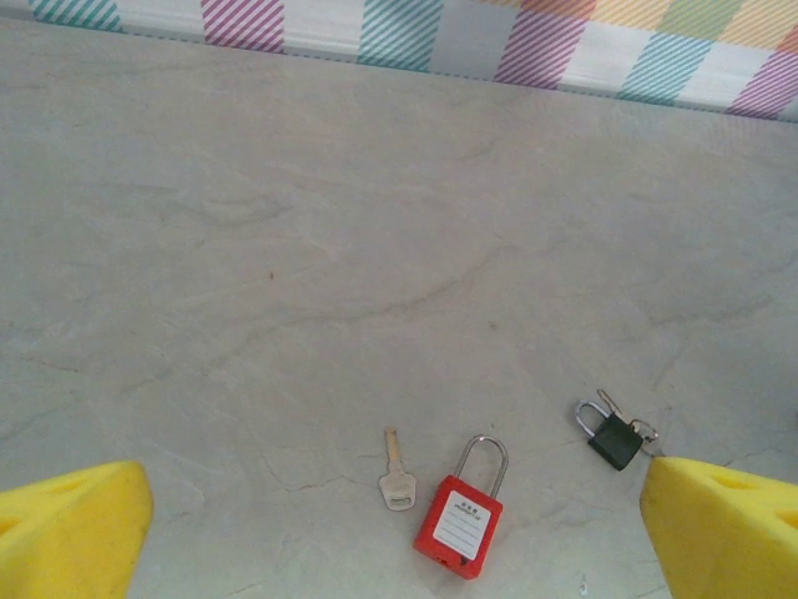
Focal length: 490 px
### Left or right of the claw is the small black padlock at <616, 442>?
right

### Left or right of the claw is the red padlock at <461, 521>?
right

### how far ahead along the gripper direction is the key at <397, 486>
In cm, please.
16.1 cm

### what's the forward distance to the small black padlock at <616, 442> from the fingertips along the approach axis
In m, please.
0.198 m

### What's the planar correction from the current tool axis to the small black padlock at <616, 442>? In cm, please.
right 15.9 cm / down 16.9 cm

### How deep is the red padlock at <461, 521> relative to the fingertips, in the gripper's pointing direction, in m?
0.135 m

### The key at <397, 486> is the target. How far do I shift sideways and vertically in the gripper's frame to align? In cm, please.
right 0.3 cm / down 17.1 cm

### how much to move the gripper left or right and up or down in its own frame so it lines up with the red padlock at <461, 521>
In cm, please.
right 4.1 cm / down 17.1 cm

